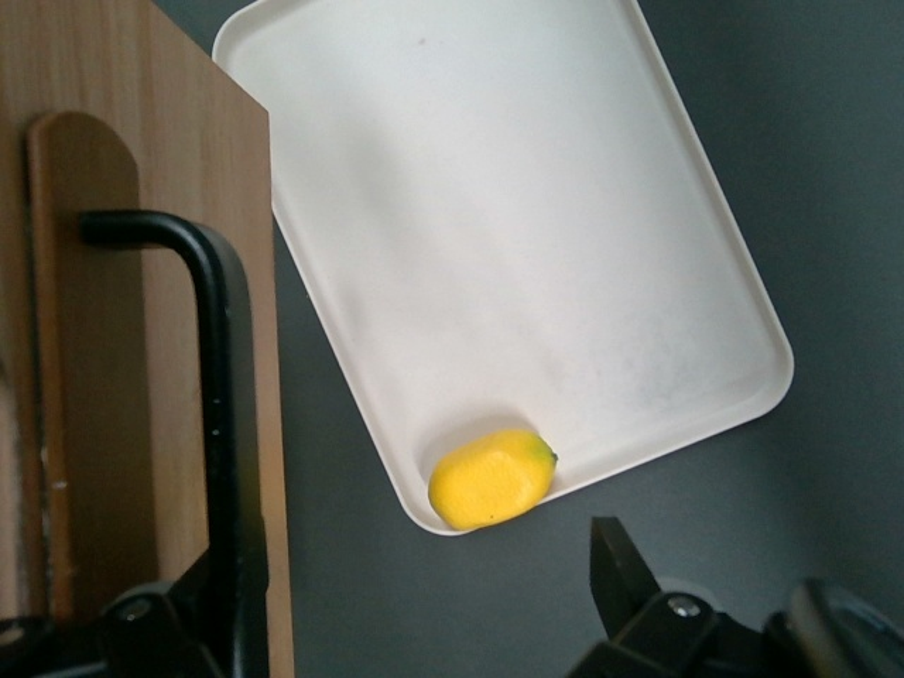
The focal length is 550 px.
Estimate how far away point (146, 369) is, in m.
0.143
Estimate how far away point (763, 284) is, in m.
0.344
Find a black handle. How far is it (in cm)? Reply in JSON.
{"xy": [212, 408], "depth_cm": 10.8}
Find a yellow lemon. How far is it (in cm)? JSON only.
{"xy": [492, 479], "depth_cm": 32.6}
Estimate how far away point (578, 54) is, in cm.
35.0
